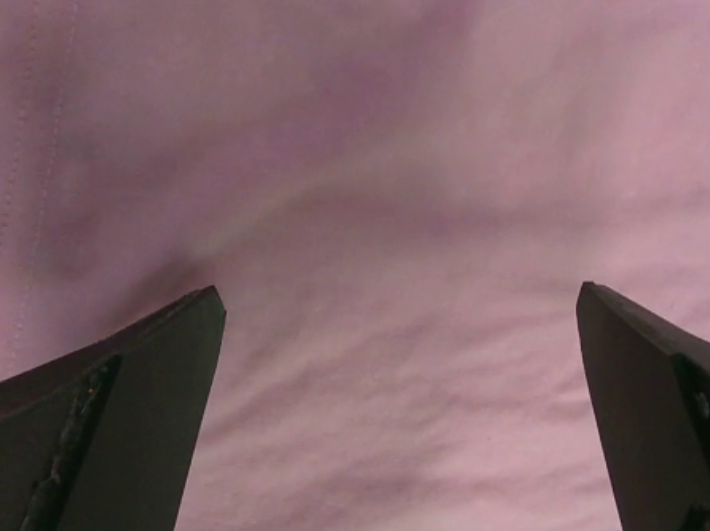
Query: Let me know the depth of point <706, 278>. No need to be exact.
Result: It's about 203 mm away.
Query: distance camera point <358, 512>
No need to be exact.
Result: Somewhere near 190 mm.
Query: distance from camera to point <35, 332>? No need to be exact.
Result: I'd say 148 mm.
Query: Nearer to camera: point <50, 15>, or point <693, 220>?
Result: Point <50, 15> is closer to the camera.
Query: Estimate depth: point <492, 227>. No need to be exact.
Result: The camera is 174 mm from point <492, 227>.
Query: What's the distance from my viewpoint to point <252, 335>? No need to be exact.
Result: About 163 mm from the camera.
